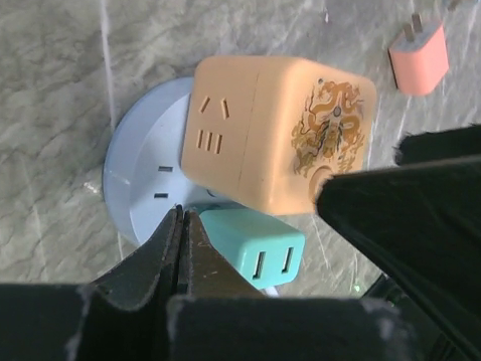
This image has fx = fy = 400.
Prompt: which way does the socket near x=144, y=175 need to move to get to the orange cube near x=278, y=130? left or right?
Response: Right

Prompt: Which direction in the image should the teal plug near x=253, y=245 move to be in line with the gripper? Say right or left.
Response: Left

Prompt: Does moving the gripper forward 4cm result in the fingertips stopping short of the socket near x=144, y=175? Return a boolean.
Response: False

